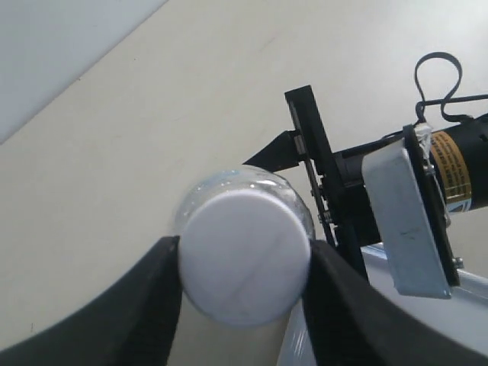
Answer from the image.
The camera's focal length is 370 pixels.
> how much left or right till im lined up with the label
Right: 12.3 centimeters
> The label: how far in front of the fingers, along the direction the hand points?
Approx. 11.1 centimeters
